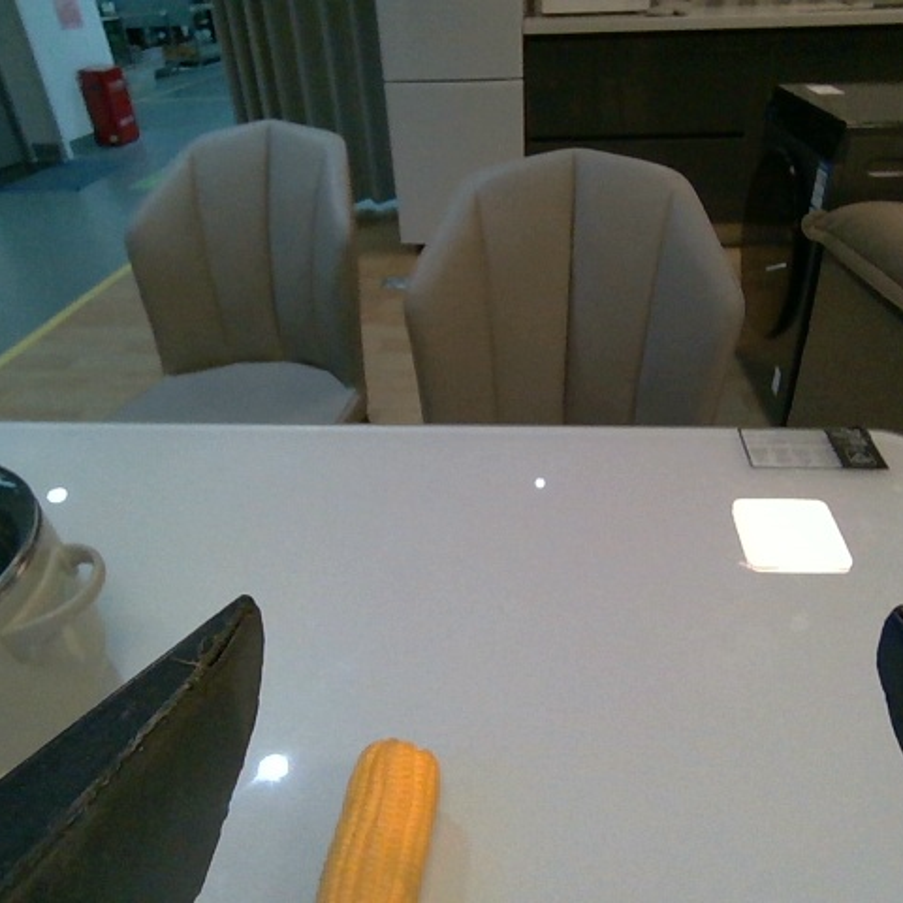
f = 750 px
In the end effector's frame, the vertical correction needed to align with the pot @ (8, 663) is 8.8 inches down.
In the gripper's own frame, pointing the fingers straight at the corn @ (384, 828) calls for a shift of 2.8 inches to the left and 11.2 inches down.
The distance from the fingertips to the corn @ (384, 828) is 13.1 inches.
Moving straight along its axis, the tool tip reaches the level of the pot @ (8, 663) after 8.4 inches.
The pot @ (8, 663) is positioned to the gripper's left.
